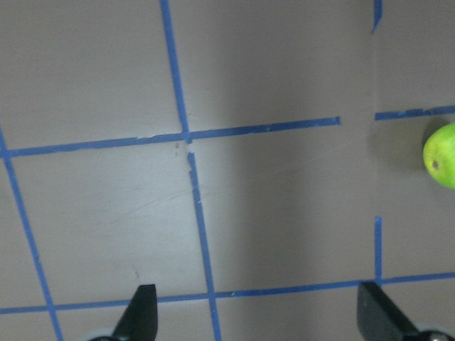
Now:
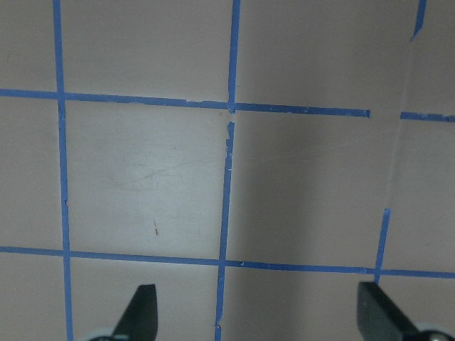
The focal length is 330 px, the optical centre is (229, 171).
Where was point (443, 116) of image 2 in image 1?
[424, 110]
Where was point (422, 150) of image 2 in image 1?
[407, 149]
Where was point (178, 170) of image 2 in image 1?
[144, 211]
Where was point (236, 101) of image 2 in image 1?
[190, 130]
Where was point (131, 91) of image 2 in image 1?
[77, 137]
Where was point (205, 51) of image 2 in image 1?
[147, 81]
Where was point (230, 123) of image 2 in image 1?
[189, 154]
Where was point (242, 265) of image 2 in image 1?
[233, 295]
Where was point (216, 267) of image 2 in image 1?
[206, 301]
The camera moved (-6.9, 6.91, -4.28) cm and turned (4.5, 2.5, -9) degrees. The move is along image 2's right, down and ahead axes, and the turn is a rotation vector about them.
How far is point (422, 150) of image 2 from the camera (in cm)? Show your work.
In image 1: (407, 149)
Lens distortion: small
Corrected for the turn = (407, 149) rotated by (-4.5, -2.5, 9) degrees = (388, 201)
Disparity in y = 201 - 150 = 51 px
Pixels from centre = 201 - 171 = 30 px
Depth = (focal length × move down - pixels from centre × move ahead) / disparity = (330 × 6.91 - 30 × (-4.28)) / 51 = (2280.3 - (-128.4)) / 51 = 2408.7 / 51 = 47.2 cm
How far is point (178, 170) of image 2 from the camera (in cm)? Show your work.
In image 1: (144, 211)
Lens distortion: small
Corrected for the turn = (144, 211) rotated by (-4.5, -2.5, 9) degrees = (120, 223)
Disparity in x = 120 - 178 = -58 px
Pixels from centre = 120 - 229 = -109 px
Depth = (focal length × move right - pixels from centre × move ahead) / disparity = (330 × (-6.9) - (-109) × (-4.28)) / (-58) = (-2277 - 466.52) / (-58) = -2743.52 / (-58) = 47.3 cm
